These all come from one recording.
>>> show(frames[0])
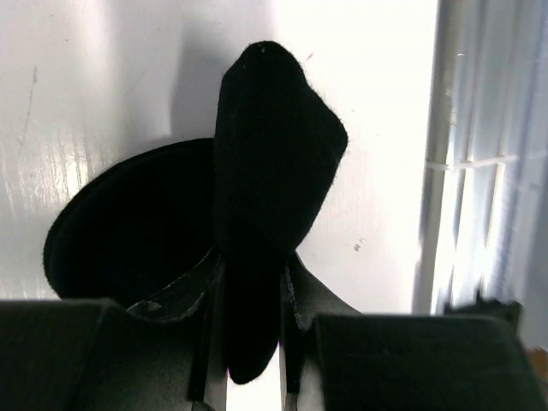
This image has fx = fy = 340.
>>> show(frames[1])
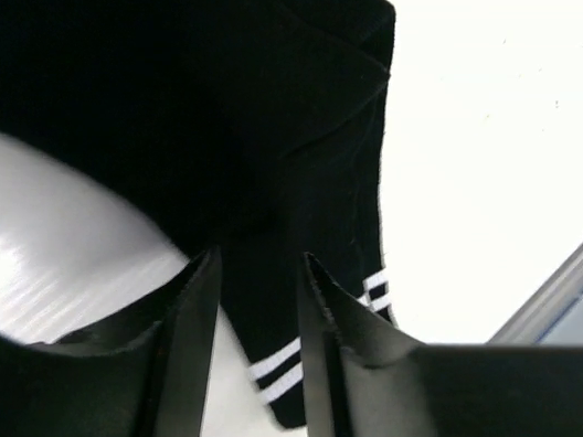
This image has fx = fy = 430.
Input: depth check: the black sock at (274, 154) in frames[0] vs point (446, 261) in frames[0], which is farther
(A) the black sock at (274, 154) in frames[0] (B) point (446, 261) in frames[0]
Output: B
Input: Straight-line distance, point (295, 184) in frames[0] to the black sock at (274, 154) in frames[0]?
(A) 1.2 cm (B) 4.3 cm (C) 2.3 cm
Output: A
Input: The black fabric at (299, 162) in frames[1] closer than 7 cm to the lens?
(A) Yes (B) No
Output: B
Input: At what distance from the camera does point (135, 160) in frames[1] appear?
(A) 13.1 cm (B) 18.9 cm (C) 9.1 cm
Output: A
